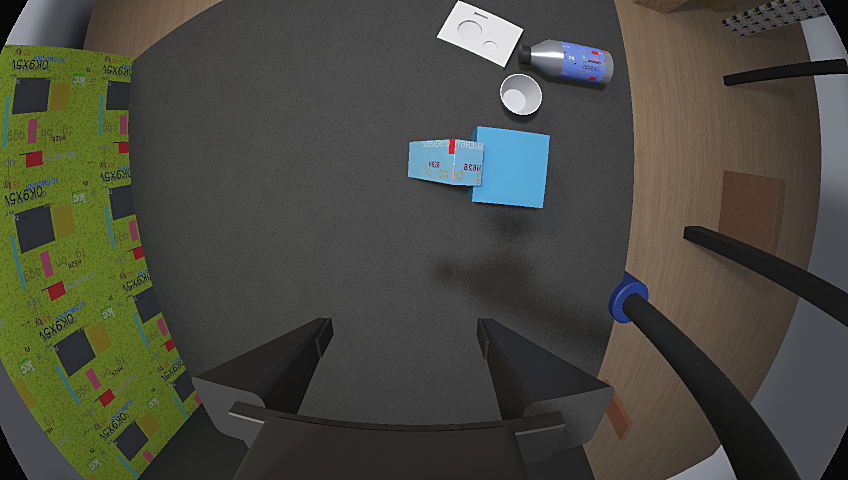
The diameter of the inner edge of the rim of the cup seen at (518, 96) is 5.8 centimetres.
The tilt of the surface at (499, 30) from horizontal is 0 deg.
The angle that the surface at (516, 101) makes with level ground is 0 deg.
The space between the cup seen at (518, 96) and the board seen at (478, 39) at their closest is 3.0 centimetres.
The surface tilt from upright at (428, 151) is 33 deg.
